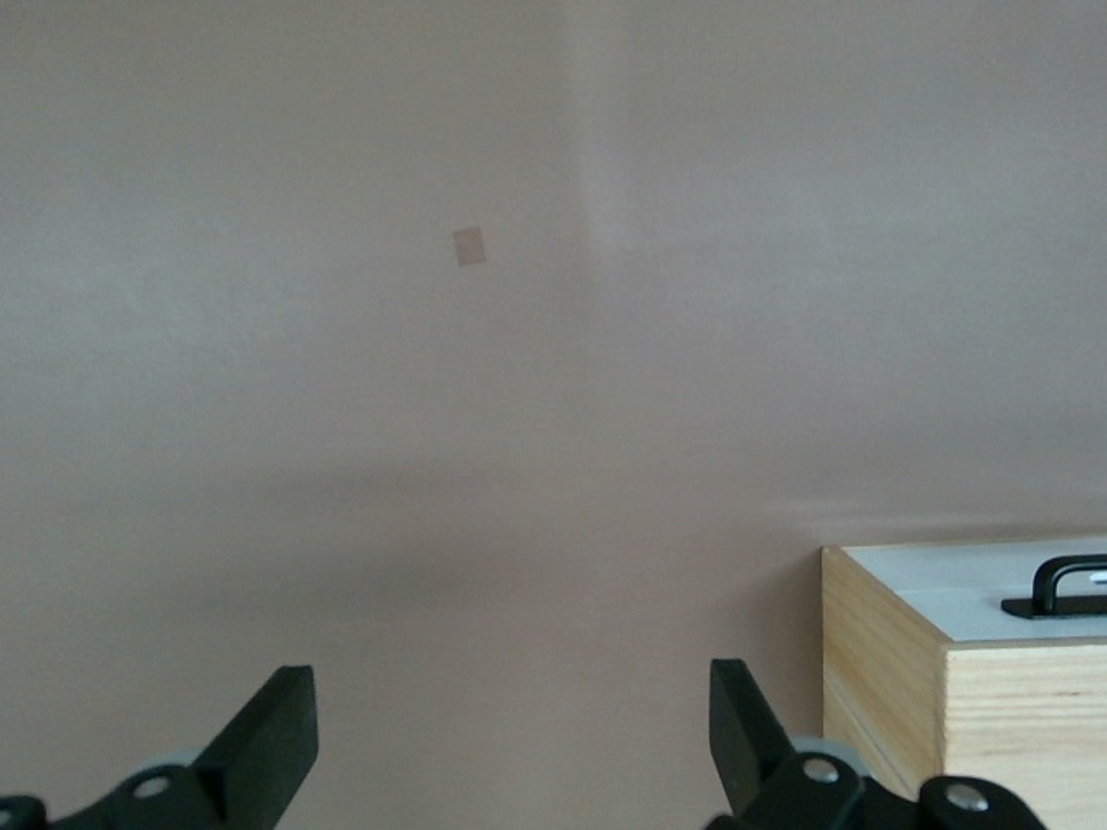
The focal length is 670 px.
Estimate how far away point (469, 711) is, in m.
0.61
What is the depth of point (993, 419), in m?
0.56
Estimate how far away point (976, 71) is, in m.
0.53
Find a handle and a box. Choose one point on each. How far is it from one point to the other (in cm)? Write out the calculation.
Handle: at (1043, 604), depth ≈ 41.2 cm
Box: at (943, 683), depth ≈ 37.9 cm
Gap across the image ≈ 8.9 cm
Depth gap = 41.2 − 37.9 = 3.3 cm
Straight-line distance = √(gap across the image² + depth gap²) = √(8.9² + 3.3²) = 9.5 cm
